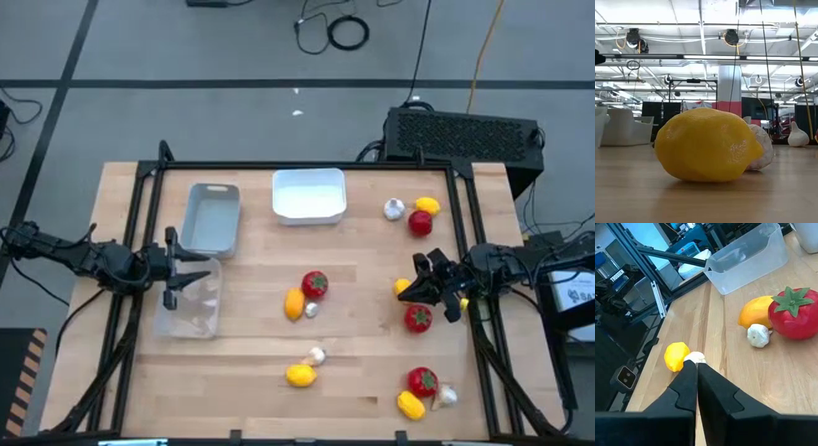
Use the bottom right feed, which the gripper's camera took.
<question>What width must the gripper clear to close on the garlic bulb at pixel <758, 335>? Tell me briefly.</question>
<answer>The span of the garlic bulb at pixel <758, 335> from edge to edge is 33 mm.</answer>
